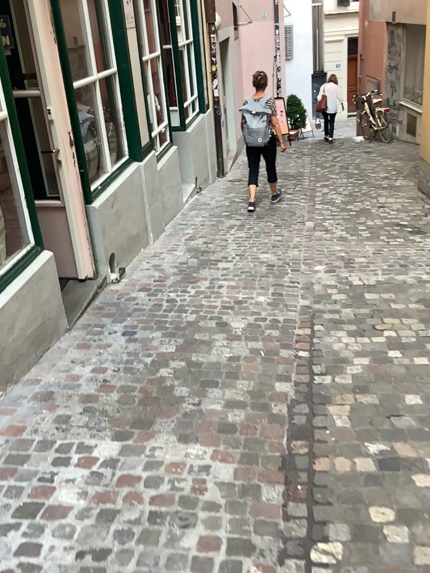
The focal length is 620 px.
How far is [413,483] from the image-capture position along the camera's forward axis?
2301 mm

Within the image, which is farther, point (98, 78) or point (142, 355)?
point (98, 78)

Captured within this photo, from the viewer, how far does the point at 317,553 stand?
2.00 m

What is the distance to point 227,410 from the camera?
9.37 feet

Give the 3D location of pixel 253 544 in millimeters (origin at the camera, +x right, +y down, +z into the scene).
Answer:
(125, 839, 2045)

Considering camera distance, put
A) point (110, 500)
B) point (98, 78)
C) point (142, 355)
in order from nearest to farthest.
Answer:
point (110, 500) → point (142, 355) → point (98, 78)

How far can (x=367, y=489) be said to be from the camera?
2.29 metres

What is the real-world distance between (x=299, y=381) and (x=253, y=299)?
45.6 inches

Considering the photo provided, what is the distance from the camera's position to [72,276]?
447 centimetres

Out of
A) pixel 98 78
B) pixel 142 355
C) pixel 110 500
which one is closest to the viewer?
pixel 110 500

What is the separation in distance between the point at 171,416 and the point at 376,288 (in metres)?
2.11

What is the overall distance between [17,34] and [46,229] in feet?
4.59

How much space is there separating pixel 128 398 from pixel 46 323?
0.84m

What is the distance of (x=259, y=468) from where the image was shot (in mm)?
2434

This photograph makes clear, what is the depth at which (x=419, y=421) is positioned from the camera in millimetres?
2690

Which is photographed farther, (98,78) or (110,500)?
(98,78)

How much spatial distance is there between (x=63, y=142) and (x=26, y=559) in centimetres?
287

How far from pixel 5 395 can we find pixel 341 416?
1563 mm

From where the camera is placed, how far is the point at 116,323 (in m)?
3.85

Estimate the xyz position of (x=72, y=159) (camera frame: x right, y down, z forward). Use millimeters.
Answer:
(-986, -878, 4274)

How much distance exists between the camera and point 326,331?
12.0ft

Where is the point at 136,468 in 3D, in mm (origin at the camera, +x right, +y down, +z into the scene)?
(-303, 708, 2436)
